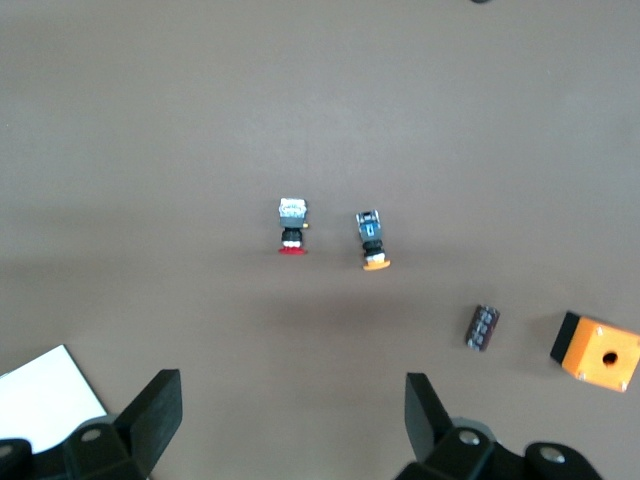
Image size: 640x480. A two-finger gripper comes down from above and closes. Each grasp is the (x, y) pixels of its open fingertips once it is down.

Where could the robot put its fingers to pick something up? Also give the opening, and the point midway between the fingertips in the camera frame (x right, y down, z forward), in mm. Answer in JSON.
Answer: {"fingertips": [[354, 241], [387, 234]], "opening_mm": 48, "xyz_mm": [69, -5, 556]}

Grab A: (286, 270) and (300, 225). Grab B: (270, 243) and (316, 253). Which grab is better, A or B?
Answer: B

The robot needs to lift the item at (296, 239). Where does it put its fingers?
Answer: [[275, 225], [314, 227]]

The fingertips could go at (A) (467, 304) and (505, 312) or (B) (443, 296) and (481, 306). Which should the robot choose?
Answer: A

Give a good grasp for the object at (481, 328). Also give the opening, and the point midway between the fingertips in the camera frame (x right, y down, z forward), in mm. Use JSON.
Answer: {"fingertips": [[463, 350], [498, 301]], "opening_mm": 90, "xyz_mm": [236, 126, 573]}

